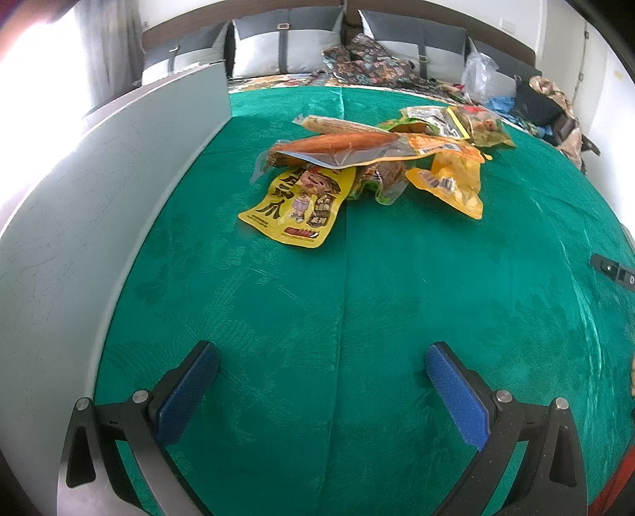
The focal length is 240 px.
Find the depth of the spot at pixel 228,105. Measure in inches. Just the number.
11.3
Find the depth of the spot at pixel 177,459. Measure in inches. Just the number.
3.1
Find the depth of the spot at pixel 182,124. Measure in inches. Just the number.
7.6
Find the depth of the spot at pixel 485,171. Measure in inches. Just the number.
8.7
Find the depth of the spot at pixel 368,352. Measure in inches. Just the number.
4.5
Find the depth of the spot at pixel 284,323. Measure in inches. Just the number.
4.8
